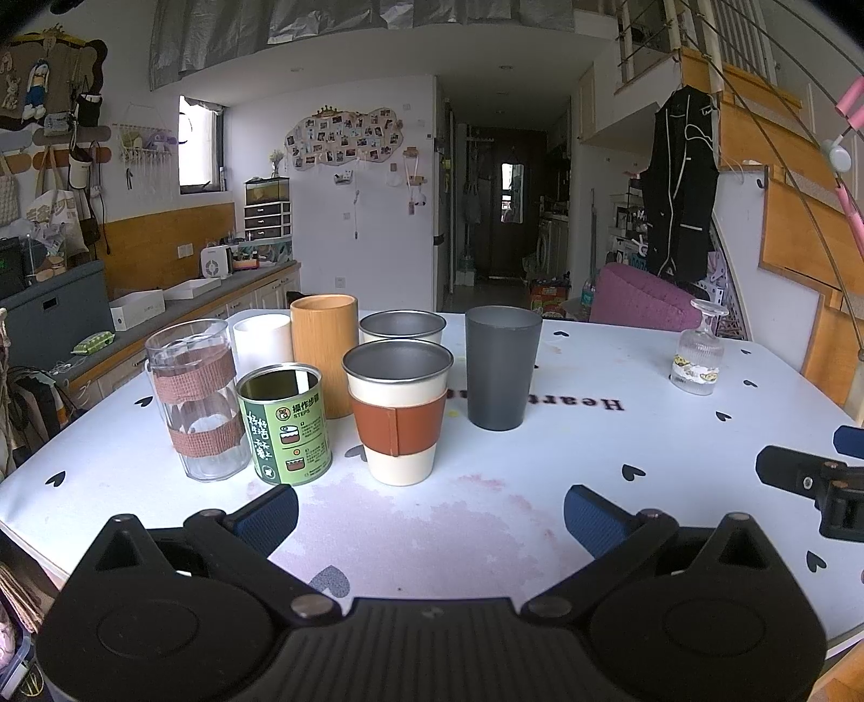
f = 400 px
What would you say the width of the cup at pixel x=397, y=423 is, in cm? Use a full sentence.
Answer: The width across the cup at pixel x=397, y=423 works out to 6.9 cm.
